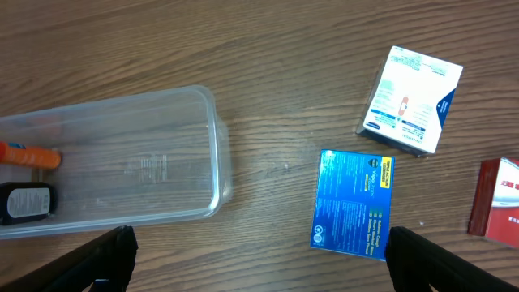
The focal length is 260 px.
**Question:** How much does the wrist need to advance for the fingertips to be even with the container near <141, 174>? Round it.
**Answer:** About 0.24 metres

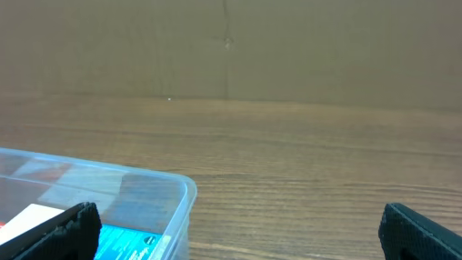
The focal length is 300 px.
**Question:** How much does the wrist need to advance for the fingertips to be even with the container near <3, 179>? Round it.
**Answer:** About 0.18 metres

